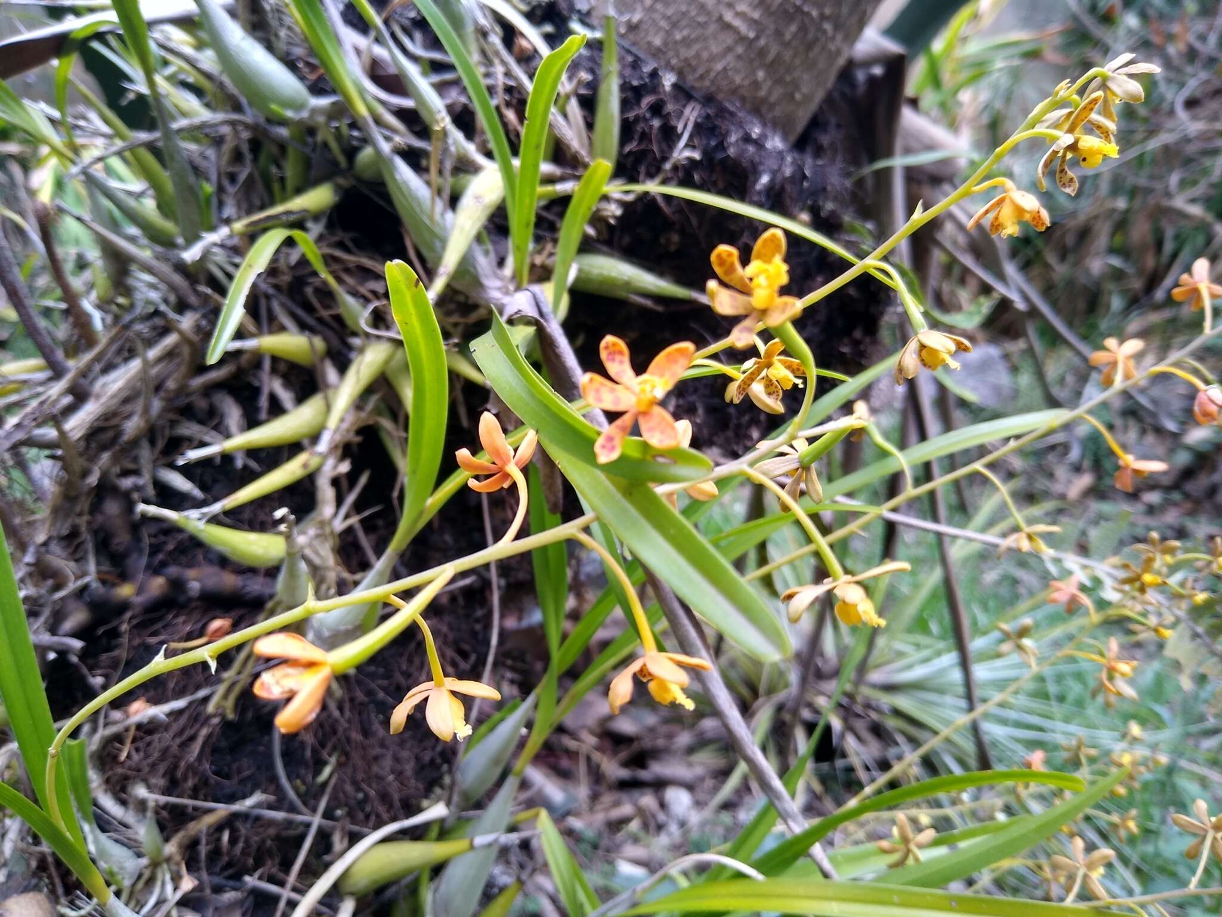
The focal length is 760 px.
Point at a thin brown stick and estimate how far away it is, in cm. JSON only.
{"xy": [733, 718], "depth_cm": 25.3}
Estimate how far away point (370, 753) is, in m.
0.378
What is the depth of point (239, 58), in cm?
33.6
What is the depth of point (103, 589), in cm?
35.2
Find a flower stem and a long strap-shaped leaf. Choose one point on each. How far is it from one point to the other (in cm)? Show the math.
Flower stem: at (626, 587), depth ≈ 20.6 cm
Long strap-shaped leaf: at (633, 506), depth ≈ 20.1 cm
Gap across the image ≈ 2.2 cm
Depth gap = 20.6 - 20.1 = 0.5 cm
Straight-line distance = √(gap across the image² + depth gap²) = √(2.2² + 0.5²) = 2.3 cm
